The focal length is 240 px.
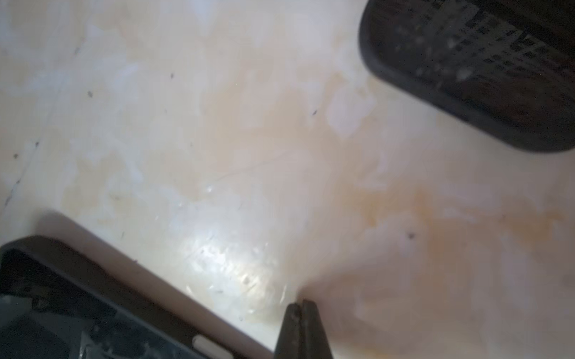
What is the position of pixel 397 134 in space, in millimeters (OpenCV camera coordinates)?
(38, -15, 80)

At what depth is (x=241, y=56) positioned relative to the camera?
88mm

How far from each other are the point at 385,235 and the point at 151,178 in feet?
0.313

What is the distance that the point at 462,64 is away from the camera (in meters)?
0.067

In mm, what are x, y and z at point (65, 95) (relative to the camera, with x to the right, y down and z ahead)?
(-90, -32, 104)

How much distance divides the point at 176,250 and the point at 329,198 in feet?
0.224

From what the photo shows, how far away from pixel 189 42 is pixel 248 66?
0.024m

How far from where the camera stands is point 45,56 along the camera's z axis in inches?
4.07

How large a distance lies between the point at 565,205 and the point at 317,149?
8.4 cm

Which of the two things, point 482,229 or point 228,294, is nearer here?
point 482,229

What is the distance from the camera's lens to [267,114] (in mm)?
89

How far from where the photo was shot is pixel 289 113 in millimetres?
87

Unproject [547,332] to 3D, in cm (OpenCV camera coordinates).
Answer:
(9.4, 5.2, 7.8)

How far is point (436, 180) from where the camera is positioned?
0.262 ft

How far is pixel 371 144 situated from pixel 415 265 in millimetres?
45

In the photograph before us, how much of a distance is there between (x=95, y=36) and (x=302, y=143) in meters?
0.089

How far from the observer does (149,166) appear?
0.101 m

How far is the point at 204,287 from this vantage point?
10.4 cm

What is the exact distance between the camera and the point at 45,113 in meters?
0.107

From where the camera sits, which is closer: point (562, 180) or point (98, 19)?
point (562, 180)
